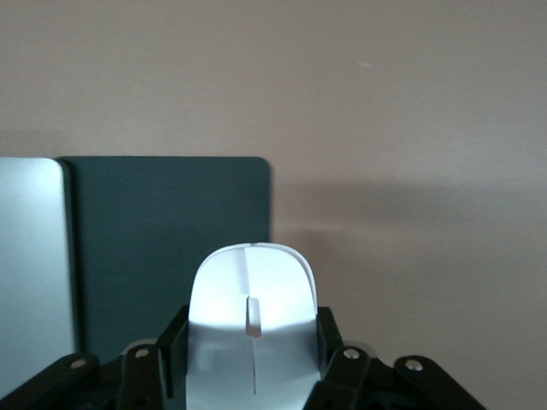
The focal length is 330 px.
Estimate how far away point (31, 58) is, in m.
0.23
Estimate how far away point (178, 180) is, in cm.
24.3
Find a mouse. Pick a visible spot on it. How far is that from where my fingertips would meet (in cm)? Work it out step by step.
Where the fingertips would meet: at (255, 333), depth ≈ 16.4 cm
Mouse: at (253, 299), depth ≈ 13.1 cm
Ahead = object depth - fingertip depth = 13.1 - 16.4 = -3.3 cm
Right of the fingertips ≈ 0.1 cm
Down from the fingertips ≈ -2.6 cm
Distance = √(ahead² + right² + down²) = √((-3.3)² + 0.1² + (-2.6)²) = 4.2 cm
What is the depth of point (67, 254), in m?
0.24
